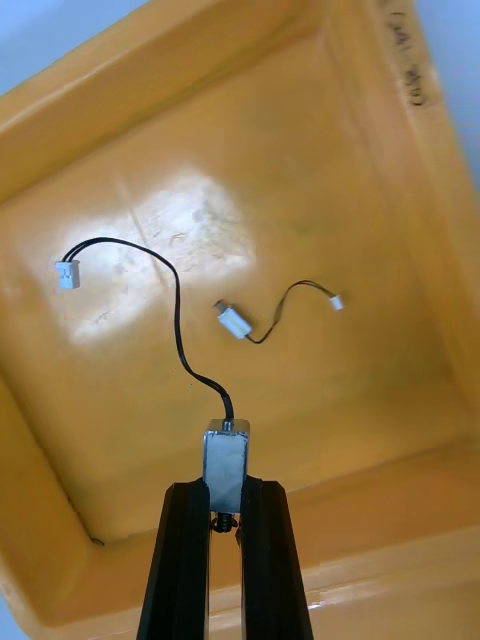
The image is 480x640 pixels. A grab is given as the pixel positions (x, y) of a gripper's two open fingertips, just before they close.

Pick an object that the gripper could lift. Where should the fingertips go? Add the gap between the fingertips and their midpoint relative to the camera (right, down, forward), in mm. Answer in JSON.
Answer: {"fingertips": [[215, 333], [250, 298]], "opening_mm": 34, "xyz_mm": [2, 4, 260]}

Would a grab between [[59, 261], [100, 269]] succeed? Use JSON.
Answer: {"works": true}

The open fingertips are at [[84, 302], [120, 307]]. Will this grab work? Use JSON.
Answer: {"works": false, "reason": "misses"}

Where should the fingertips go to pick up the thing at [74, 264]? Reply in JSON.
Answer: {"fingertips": [[77, 246], [87, 297]]}

